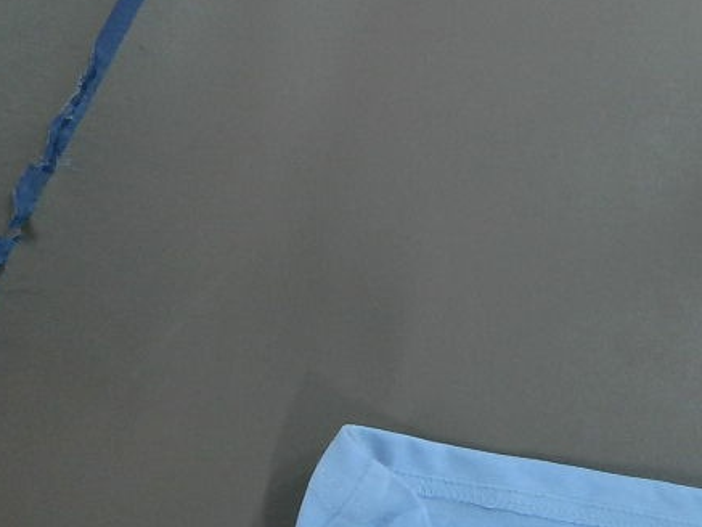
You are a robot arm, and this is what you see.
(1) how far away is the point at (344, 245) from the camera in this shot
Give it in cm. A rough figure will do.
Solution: 30 centimetres.
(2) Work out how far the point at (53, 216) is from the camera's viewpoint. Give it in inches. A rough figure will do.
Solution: 12 inches.
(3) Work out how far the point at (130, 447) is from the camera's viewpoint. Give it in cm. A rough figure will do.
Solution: 26 centimetres.
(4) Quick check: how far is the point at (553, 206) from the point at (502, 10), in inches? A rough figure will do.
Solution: 4 inches.
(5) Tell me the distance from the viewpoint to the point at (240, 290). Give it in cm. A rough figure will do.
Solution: 29 centimetres.
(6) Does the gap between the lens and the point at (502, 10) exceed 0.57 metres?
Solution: No.
